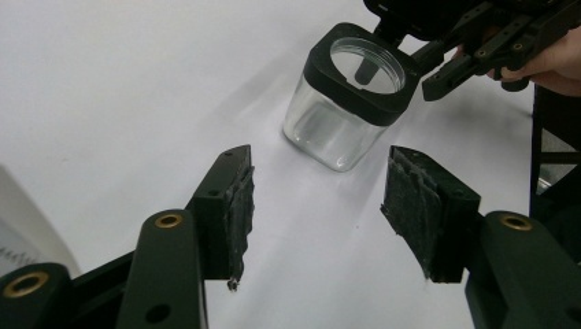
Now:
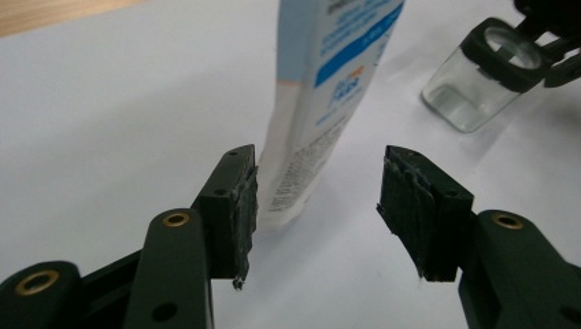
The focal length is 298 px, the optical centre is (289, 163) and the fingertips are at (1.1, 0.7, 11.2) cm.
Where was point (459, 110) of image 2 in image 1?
[334, 140]
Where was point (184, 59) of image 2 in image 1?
out of view
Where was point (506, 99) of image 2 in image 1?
[374, 132]
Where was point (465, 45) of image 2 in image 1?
[308, 72]
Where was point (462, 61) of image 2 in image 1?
[312, 90]
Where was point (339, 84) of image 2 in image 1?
out of view
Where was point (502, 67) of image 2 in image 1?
[356, 98]
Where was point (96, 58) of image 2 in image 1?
out of view
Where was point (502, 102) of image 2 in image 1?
[371, 135]
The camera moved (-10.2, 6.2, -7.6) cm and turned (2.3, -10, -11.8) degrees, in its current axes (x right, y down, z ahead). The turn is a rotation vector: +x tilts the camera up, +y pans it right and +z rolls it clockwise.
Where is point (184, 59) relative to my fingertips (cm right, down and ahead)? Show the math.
In image 1: out of view, so can't triangulate
Estimated depth: about 27.6 cm
Right of the camera = (x - centre x) * depth / focal length = (184 - 289) * 27.6 / 298 = -9.7 cm
Down from the camera = (y - centre y) * depth / focal length = (59 - 163) * 27.6 / 298 = -9.6 cm
Offset = (right, down, depth) - fingertips = (-9.7, -9.6, 27.6) - (1.1, 0.7, 11.2) = (-10.8, -10.3, 16.4) cm
Between the fingers? no
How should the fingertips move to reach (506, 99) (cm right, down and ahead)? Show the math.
In image 1: (374, 132)
Lens distortion: small
With the camera's turn undone = (374, 132) rotated by (-2.3, 10, 11.8) degrees = (437, 167)
Shift in x = 437 - 506 = -69 px
Pixels from centre = 437 - 289 = 148 px
Depth = (focal length * move right - pixels from centre * move ahead) / shift = (298 * (-10.2) - 148 * (-7.6)) / (-69) = (-3039.6 - (-1124.8)) / (-69) = -1914.8 / (-69) = 27.8 cm
Right of the camera: about 20.5 cm
Down from the camera: about -6.1 cm
Offset = (right, down, depth) - fingertips = (20.5, -6.1, 27.8) - (1.1, 0.7, 11.2) = (19.4, -6.8, 16.6) cm
Between the fingers? no
